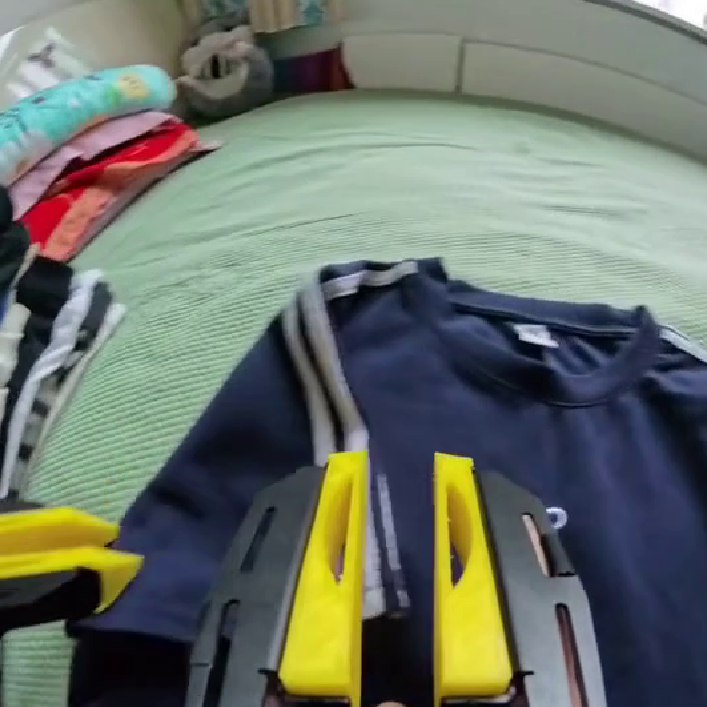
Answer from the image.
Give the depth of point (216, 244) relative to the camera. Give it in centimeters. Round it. 44 cm
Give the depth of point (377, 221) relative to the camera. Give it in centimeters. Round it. 42 cm
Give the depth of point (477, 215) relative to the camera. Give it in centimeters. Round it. 42 cm
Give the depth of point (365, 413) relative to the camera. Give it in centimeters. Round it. 24 cm
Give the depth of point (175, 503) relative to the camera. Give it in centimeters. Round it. 20 cm
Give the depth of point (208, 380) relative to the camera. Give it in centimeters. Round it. 28 cm
